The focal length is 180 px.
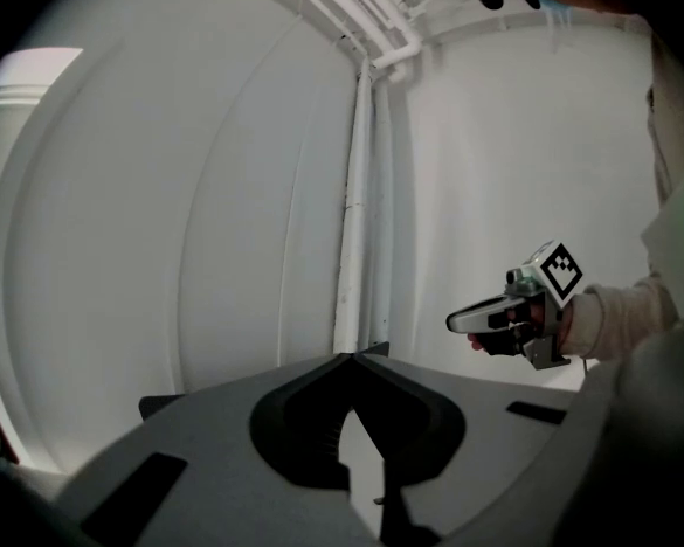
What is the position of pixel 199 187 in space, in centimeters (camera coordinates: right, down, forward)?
(-35.2, -21.0, 34.2)

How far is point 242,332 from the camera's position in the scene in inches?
17.11

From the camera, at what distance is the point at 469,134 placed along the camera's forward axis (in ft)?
2.519

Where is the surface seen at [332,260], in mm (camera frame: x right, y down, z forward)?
(-36, -52, 675)

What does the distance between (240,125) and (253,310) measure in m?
0.545

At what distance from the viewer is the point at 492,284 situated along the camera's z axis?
695 mm

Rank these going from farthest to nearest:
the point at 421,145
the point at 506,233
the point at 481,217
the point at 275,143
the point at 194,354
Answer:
1. the point at 421,145
2. the point at 481,217
3. the point at 506,233
4. the point at 275,143
5. the point at 194,354

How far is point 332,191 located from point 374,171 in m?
0.358

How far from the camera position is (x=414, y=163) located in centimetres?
99.5

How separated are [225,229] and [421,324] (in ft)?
3.193

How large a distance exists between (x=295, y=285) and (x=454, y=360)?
86.6cm

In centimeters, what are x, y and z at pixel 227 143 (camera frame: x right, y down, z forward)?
(-32.0, -35.9, 37.3)

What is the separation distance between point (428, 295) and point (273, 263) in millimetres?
791

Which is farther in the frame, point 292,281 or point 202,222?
point 292,281

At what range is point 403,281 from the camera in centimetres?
98.8

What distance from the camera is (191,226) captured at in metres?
0.339

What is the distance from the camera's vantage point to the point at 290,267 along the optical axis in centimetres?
54.4

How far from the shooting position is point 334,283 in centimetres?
68.6

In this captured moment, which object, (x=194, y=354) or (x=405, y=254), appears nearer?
(x=194, y=354)

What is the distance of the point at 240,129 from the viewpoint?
390mm

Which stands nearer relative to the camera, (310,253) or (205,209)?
(205,209)

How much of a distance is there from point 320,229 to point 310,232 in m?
0.048

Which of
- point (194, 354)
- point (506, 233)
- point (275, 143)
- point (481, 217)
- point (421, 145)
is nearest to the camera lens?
point (194, 354)
